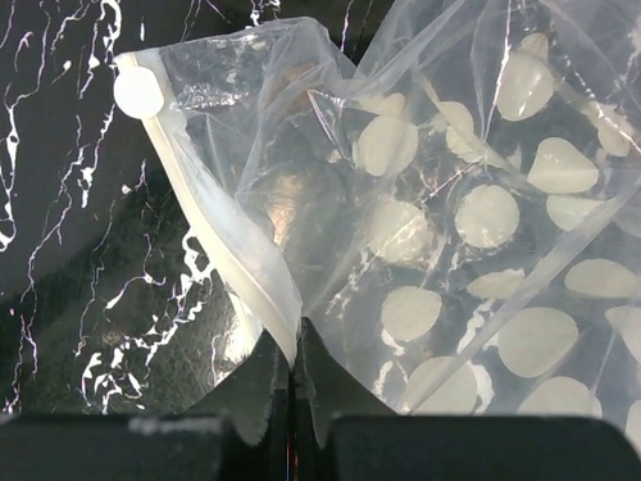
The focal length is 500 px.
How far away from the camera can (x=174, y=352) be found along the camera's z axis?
310 mm

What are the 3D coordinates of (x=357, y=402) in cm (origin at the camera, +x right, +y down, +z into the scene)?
(0.6, 2.7, 8.2)

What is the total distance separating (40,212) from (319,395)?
1.034 feet

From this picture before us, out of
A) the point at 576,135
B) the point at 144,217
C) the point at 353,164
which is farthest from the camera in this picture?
the point at 144,217

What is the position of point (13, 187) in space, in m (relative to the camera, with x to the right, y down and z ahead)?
(-0.213, -0.037, 0.337)

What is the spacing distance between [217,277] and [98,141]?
11.8 cm

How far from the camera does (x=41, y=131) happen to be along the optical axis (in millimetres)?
327

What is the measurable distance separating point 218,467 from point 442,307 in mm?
255

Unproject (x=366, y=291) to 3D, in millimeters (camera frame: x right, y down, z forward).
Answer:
(26, 29, 286)

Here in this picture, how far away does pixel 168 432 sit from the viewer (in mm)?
32

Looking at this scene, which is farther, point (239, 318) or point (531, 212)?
point (239, 318)

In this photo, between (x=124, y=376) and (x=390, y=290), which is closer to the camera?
(x=390, y=290)

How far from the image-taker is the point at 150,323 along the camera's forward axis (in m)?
0.314

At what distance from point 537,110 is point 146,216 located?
228 millimetres

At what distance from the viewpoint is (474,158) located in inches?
10.51

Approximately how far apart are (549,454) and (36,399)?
1.296 ft

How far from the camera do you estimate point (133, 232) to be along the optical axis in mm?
313

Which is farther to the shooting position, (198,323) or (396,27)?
(198,323)

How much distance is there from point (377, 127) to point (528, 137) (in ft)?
0.255

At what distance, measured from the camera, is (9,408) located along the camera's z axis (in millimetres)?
353

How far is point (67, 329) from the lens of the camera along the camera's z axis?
1.092 ft

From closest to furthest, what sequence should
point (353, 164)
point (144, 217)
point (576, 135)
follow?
point (576, 135)
point (353, 164)
point (144, 217)

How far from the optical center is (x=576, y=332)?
26.0cm
